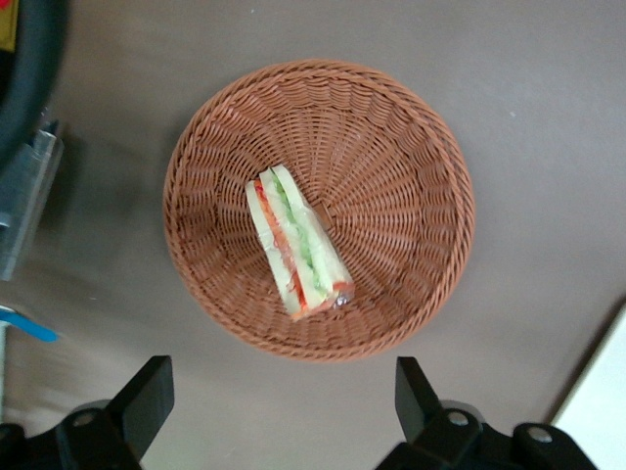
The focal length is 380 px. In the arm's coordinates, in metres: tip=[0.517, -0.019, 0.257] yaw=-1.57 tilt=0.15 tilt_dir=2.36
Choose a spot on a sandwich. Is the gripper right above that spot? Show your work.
Sandwich: at (296, 243)
Going straight down, the gripper lands at: (320, 251)
Offset right in the image ≈ -0.020 m
Offset up in the image ≈ 0.005 m
Image right, in the arm's axes = (cos(yaw), sin(yaw)) = (cos(-1.57), sin(-1.57)) = (0.001, -1.000)
Image up, in the arm's axes = (-sin(yaw), cos(yaw)) = (1.000, 0.001)
Move = offset right × image right + offset up × image up = -0.020 × (0.001, -1.000) + 0.005 × (1.000, 0.001) = (0.005, 0.020) m
Goal = tip + move = (0.517, -0.019) + (0.005, 0.020) = (0.522, 0.001) m
Distance to move = √(0.005² + 0.020²) = 0.021 m
Lined up (within 0.02 m)? 0.021 ≥ 0.02, so no
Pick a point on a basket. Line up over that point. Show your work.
Basket: at (411, 185)
Going straight down, the gripper lands at: (320, 251)
Offset right in the image ≈ 0.084 m
Offset up in the image ≈ 0.044 m
Image right, in the arm's axes = (cos(yaw), sin(yaw)) = (cos(-1.57), sin(-1.57)) = (0.001, -1.000)
Image up, in the arm's axes = (-sin(yaw), cos(yaw)) = (1.000, 0.001)
Move = offset right × image right + offset up × image up = 0.084 × (0.001, -1.000) + 0.044 × (1.000, 0.001) = (0.044, -0.084) m
Goal = tip + move = (0.517, -0.019) + (0.044, -0.084) = (0.561, -0.103) m
Distance to move = √(0.044² + (-0.084)²) = 0.095 m
Lined up already (within 0.02 m)? 0.095 ≥ 0.02, so no
